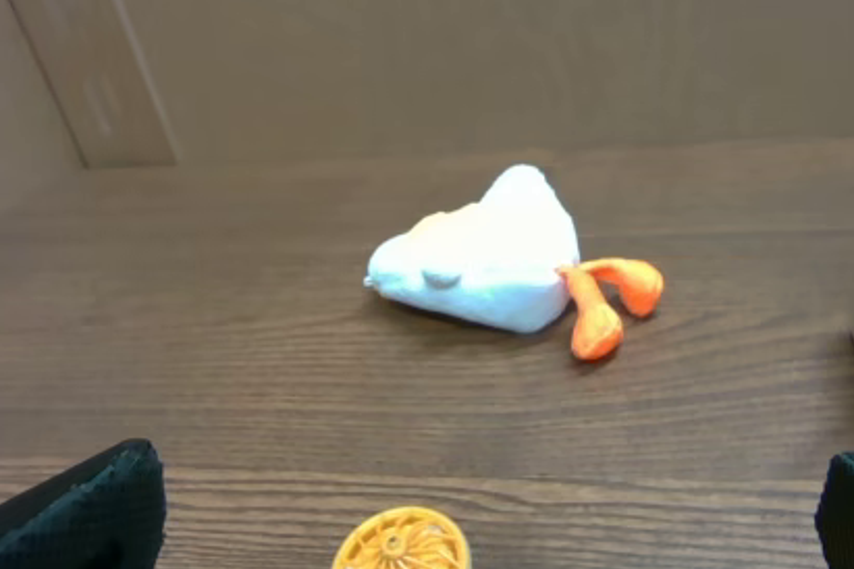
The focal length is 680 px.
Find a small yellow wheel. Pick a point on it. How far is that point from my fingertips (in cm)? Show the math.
Where the fingertips would meet: at (490, 475), depth ≈ 9.5 cm
Small yellow wheel: at (402, 565), depth ≈ 24.2 cm
Ahead = object depth − fingertip depth = 24.2 − 9.5 = 14.7 cm
Right of the fingertips ≈ -3.4 cm
Down from the fingertips ≈ 8.5 cm
Straight-line distance = √(ahead² + right² + down²) = √(14.7² + (-3.4)² + 8.5²) = 17.3 cm
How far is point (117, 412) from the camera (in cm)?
36.3
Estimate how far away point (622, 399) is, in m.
0.335
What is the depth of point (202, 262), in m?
0.498
